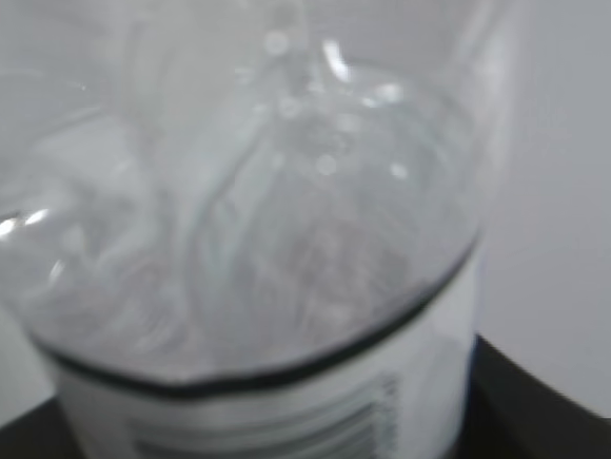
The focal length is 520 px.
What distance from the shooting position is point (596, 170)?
319 mm

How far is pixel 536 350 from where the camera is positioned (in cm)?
32.8

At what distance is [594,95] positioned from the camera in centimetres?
31.6

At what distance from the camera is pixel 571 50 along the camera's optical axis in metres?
0.317

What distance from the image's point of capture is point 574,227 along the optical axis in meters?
0.321

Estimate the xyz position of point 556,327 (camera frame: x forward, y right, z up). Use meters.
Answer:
(0.326, 0.155, -0.060)

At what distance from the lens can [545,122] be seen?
1.055ft

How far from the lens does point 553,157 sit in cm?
32.2

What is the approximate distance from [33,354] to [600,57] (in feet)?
1.177

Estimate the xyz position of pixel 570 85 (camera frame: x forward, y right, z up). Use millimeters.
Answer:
(318, 163, 88)

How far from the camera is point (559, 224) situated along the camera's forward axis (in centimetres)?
32.3

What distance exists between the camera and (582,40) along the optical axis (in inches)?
12.40

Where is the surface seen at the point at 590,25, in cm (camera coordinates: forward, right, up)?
(31.4, 17.4, 12.4)
